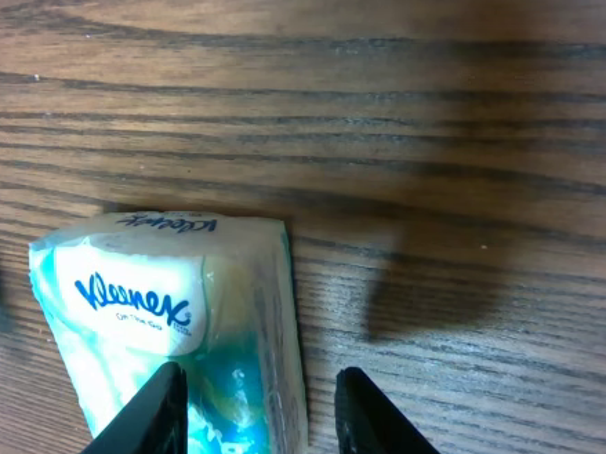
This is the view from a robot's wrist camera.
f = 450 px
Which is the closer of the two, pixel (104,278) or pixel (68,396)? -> Pixel (104,278)
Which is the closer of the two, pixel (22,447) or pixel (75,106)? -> Pixel (75,106)
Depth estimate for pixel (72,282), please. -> About 9.2 centimetres
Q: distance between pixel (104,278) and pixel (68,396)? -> About 9.1 centimetres
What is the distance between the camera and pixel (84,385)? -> About 10.3 centimetres
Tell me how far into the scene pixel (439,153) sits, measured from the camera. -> About 8.5 centimetres
